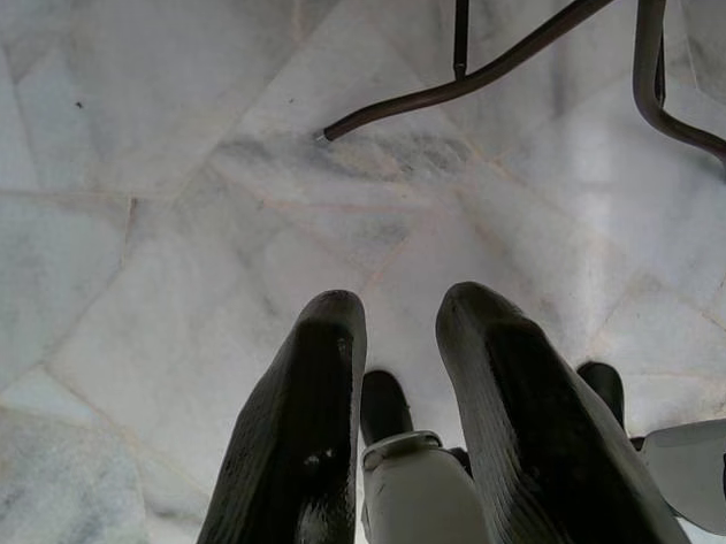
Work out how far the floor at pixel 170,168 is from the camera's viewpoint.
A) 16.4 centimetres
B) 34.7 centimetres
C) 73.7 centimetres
C
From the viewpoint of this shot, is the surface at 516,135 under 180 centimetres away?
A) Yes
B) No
A
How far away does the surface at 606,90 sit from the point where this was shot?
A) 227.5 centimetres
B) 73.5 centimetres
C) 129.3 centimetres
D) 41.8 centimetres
B
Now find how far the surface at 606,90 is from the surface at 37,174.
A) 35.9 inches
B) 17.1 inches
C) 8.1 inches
A
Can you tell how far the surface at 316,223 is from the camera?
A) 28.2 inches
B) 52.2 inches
A
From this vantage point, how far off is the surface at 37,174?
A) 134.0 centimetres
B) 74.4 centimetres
B
